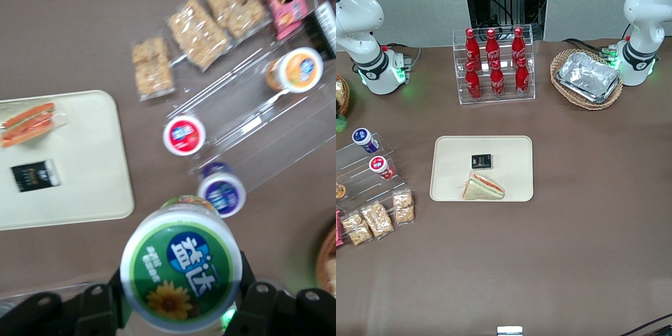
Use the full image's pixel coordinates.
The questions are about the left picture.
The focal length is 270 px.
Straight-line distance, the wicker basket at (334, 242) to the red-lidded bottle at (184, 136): 40.5 centimeters.
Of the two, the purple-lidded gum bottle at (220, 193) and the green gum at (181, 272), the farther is the purple-lidded gum bottle.
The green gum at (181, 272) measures 5.4 centimeters across.
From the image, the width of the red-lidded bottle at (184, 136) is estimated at 5.7 centimeters.
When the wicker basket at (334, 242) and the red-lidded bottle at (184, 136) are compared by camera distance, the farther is the wicker basket.
